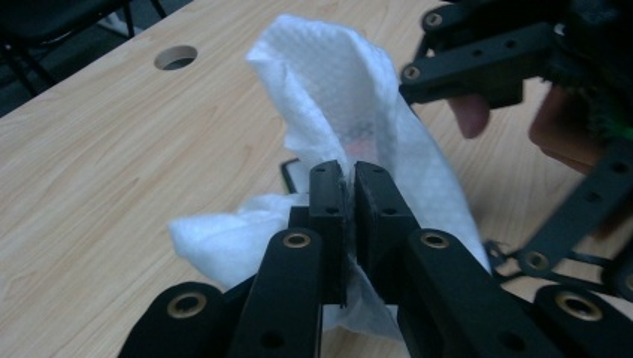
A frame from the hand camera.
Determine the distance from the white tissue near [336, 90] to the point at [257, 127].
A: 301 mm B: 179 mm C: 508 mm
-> B: 179 mm
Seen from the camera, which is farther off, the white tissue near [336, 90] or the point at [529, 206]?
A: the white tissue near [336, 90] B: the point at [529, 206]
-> B: the point at [529, 206]
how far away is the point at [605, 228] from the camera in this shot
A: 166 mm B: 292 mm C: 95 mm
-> C: 95 mm
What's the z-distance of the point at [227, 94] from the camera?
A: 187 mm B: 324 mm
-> B: 324 mm
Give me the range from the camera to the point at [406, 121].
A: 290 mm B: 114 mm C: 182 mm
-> B: 114 mm
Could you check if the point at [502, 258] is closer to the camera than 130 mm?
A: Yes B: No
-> A: Yes
